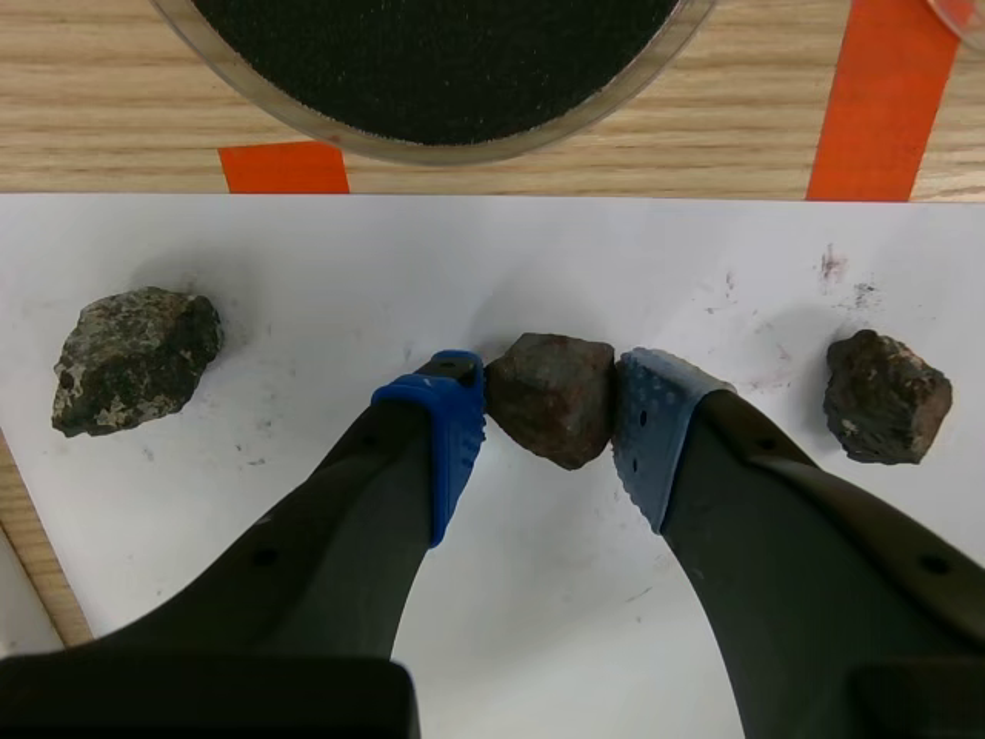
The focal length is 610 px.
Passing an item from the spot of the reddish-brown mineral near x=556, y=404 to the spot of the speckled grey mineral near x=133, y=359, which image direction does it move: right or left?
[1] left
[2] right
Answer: 1
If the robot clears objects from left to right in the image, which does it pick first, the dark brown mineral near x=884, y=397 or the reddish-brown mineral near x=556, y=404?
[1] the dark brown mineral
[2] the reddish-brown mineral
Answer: 2
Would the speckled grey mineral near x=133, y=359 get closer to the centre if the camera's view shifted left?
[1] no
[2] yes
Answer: 2
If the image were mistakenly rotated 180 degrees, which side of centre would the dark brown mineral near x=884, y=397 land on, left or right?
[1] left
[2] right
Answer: 1
